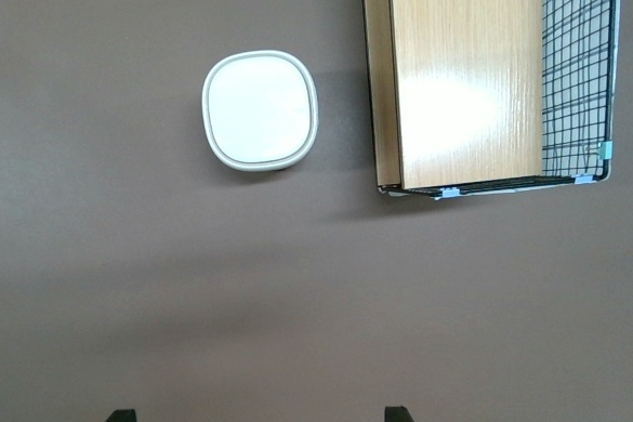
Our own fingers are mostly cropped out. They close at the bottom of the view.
The distance from the fingertips to the white lid at (259,94) is 0.40 m.
